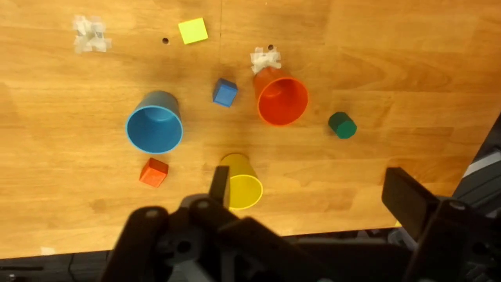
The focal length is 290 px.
What depth does the camera see the orange cup at 280,90 at?
[A] 161 millimeters
[B] 337 millimeters
[C] 489 millimeters
[D] 233 millimeters
Answer: [C]
To grasp the red block, what opening width is needed?
[A] 79 millimeters
[B] 40 millimeters
[C] 21 millimeters
Answer: [B]
